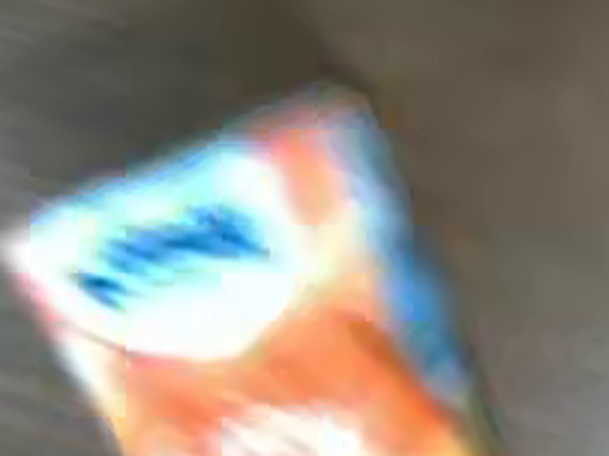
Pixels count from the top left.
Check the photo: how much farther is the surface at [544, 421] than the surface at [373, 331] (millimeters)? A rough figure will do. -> The front-to-back separation from the surface at [373, 331] back to the surface at [544, 421] is 25 mm.
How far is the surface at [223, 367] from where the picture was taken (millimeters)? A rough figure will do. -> The depth of the surface at [223, 367] is 142 mm.
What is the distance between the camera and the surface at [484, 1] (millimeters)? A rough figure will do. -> The distance between the camera and the surface at [484, 1] comes out to 152 mm.
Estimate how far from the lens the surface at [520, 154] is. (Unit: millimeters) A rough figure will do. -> The depth of the surface at [520, 154] is 155 mm.
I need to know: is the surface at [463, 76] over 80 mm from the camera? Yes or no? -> yes
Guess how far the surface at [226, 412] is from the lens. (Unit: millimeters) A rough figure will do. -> The z-distance from the camera to the surface at [226, 412] is 144 mm.
